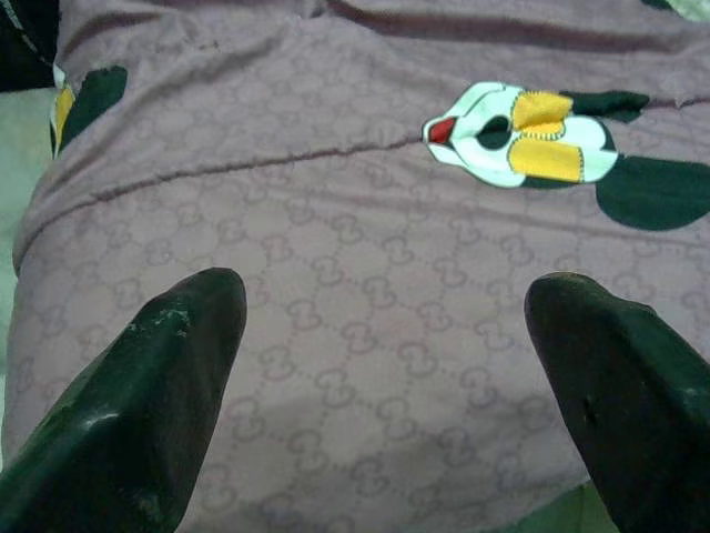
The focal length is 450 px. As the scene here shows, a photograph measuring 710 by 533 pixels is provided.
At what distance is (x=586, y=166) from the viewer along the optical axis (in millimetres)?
247

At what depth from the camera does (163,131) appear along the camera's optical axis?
0.261 meters

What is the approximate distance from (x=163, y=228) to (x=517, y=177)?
18.2 centimetres

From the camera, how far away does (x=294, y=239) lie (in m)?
0.211

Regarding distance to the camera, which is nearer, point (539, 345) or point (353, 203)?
point (539, 345)

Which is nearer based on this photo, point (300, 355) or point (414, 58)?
point (300, 355)

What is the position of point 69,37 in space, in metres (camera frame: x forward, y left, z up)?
(0.351, 0.225, 0.178)

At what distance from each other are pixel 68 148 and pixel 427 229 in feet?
0.687

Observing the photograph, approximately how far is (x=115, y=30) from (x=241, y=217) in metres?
0.223

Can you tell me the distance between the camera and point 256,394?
168 millimetres

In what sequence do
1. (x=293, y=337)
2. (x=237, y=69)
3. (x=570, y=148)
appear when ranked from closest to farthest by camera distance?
1. (x=293, y=337)
2. (x=570, y=148)
3. (x=237, y=69)

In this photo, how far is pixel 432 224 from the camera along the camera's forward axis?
8.63 inches

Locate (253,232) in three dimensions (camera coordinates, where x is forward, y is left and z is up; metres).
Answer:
(0.213, 0.050, 0.016)

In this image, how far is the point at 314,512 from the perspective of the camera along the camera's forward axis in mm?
156

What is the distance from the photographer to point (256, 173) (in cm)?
23.8

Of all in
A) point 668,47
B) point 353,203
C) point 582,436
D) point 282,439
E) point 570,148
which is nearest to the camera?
point 582,436

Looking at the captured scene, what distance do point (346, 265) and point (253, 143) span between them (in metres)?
0.101

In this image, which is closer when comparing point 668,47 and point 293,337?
point 293,337

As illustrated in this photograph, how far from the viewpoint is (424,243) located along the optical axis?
0.212 meters

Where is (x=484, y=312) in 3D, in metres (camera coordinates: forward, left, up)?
(0.189, -0.052, -0.019)

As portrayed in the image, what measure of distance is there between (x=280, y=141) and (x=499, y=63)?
0.571 feet

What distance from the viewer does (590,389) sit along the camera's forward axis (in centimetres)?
7.5

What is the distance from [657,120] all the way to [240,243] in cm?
26.1
